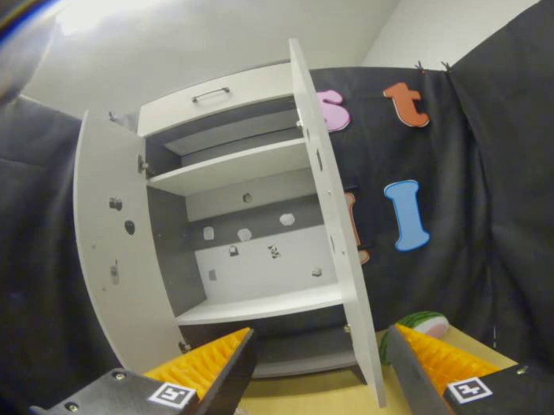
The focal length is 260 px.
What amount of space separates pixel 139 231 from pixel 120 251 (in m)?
0.106

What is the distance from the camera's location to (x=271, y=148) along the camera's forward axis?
0.641 meters

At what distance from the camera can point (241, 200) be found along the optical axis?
0.918 metres

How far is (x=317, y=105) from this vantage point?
36.2cm

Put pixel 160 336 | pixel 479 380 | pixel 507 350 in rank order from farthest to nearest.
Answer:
pixel 507 350 > pixel 160 336 > pixel 479 380

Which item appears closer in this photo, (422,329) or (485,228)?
(422,329)

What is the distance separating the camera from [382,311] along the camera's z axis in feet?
2.934

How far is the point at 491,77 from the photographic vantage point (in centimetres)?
67.9

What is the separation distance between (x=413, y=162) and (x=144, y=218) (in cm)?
101.1

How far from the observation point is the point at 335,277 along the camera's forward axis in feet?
2.786

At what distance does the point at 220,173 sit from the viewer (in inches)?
30.06

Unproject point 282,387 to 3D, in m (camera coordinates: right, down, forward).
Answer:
(-0.011, 0.680, 0.642)

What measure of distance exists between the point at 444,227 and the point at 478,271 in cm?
32.2

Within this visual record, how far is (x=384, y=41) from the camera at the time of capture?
167.7cm

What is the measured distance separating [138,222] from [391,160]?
93.6 cm

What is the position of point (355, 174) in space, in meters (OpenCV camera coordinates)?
(0.304, -0.153, 0.948)

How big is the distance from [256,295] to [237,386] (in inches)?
32.34

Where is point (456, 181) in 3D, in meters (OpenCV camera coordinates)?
(0.767, -0.149, 0.884)

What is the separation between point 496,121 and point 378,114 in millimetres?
562

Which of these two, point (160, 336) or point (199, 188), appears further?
point (199, 188)

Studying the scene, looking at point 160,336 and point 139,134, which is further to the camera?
point 139,134

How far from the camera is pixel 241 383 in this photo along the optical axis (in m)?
0.100

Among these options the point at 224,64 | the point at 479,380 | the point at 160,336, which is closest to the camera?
the point at 479,380
